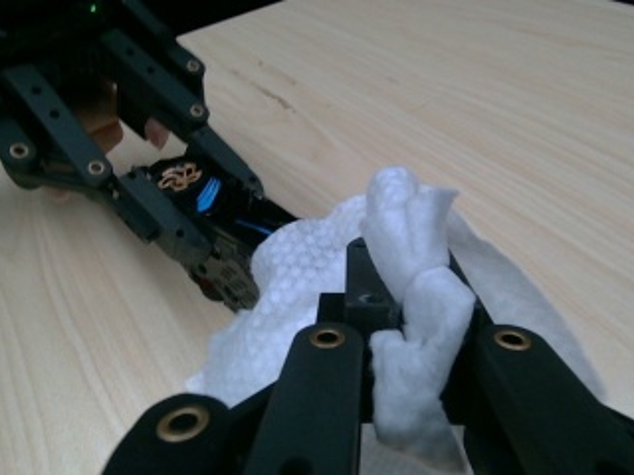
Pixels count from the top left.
Q: What distance is the spot at (593, 123) from the camera at?
A: about 26.5 centimetres
Q: What distance is the white tissue at (407, 297) from the camera at?
A: about 7.7 centimetres
Q: What distance is the spot at (430, 202) from the camera at?
A: about 8.4 centimetres
Q: What distance is the spot at (147, 119) from the camera at?
A: about 20.3 centimetres
